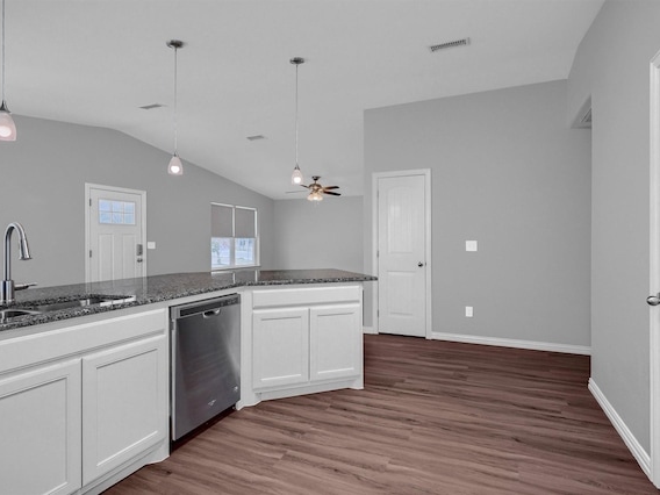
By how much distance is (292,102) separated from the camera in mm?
5088

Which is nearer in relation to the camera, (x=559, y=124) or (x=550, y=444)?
(x=550, y=444)

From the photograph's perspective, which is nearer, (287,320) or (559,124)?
(287,320)

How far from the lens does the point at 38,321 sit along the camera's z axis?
1.59 m

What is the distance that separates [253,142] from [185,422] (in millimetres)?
5113

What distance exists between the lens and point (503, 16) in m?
3.18

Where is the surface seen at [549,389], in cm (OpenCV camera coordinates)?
(170, 110, 322)

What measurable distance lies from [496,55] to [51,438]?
4.25 m

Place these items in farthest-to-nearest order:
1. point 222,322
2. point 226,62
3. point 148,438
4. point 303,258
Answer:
point 303,258, point 226,62, point 222,322, point 148,438

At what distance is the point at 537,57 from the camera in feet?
12.7

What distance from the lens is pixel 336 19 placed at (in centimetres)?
320

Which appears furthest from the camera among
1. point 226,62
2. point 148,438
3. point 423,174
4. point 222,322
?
point 423,174

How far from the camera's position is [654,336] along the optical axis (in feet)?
6.46

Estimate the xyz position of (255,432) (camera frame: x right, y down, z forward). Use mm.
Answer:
(-450, 1113, 2491)

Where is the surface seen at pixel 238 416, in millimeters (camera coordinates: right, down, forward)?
(-600, 1113, 2729)

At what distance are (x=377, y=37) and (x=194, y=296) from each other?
2600 mm

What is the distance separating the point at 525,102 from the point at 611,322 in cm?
277

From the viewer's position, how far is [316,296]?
3031 mm

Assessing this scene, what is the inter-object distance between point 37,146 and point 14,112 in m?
0.45

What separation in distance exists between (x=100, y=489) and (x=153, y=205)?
549 centimetres

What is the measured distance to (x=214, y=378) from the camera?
2.54 meters

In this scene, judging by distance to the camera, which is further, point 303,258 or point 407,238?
point 303,258

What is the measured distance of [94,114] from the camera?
5.33 metres
